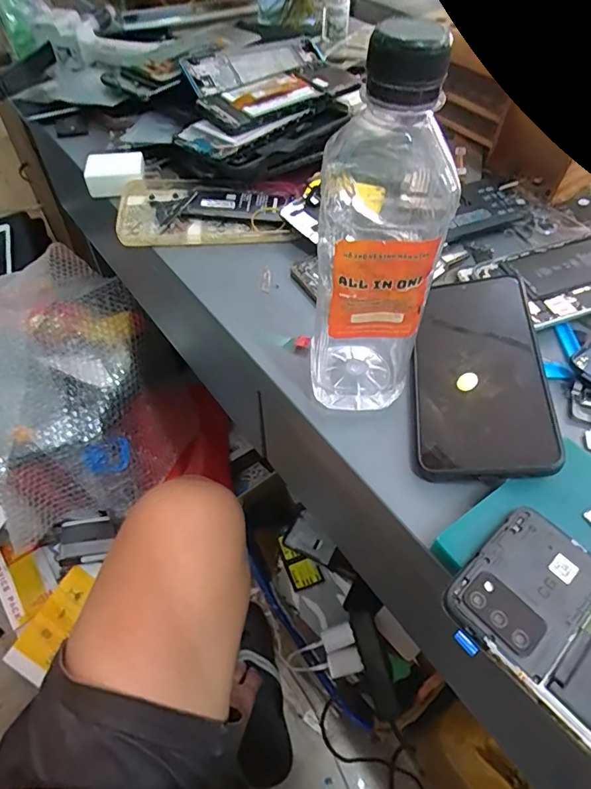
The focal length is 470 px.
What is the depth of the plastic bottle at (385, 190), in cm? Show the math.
Edge pixels: (400, 17), (377, 410)
True size ≈ 20.3 cm
Size in the image = √((400 - 377)² + (410 - 17)²) = 394 px
Depth = focal length × true size / size in the image = 470 × 20.3 / 394 = 24.2 cm
